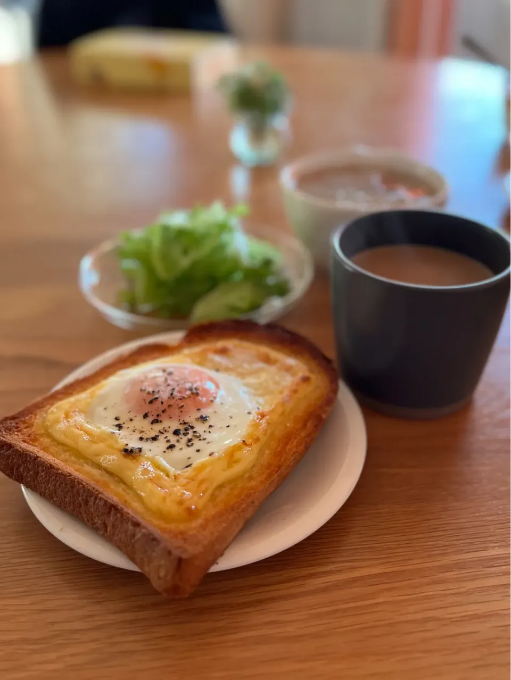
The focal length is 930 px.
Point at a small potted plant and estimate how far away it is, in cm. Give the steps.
Pixel: (257, 112)
Opposite edges: (253, 63), (261, 164)
Size in pixels = √((261 - 253)² + (164 - 63)²) = 101 px
Actual size ≈ 8.2 cm
Depth = focal length × actual size / size in pixels = 930 × 8.2 / 101 = 75.5 cm
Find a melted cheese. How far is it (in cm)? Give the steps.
Pixel: (153, 469)
Opposite edges: (57, 454), (306, 374)
Size in pixels = √((306 - 57)² + (454 - 374)²) = 262 px
Actual size ≈ 11.7 cm
Depth = focal length × actual size / size in pixels = 930 × 11.7 / 262 = 41.5 cm
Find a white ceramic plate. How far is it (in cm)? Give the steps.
Pixel: (275, 513)
Opposite edges: (32, 511), (359, 472)
Size in pixels = √((359 - 32)² + (511 - 472)²) = 329 px
Actual size ≈ 14.5 cm
Depth = focal length × actual size / size in pixels = 930 × 14.5 / 329 = 41.0 cm
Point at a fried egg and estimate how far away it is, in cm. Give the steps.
Pixel: (173, 412)
Opposite edges: (88, 408), (254, 413)
Size in pixels = √((254 - 88)² + (413 - 408)²) = 166 px
Actual size ≈ 7.6 cm
Depth = focal length × actual size / size in pixels = 930 × 7.6 / 166 = 42.6 cm
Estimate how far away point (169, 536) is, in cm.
37.9
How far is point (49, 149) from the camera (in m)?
0.799
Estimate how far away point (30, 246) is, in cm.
62.6
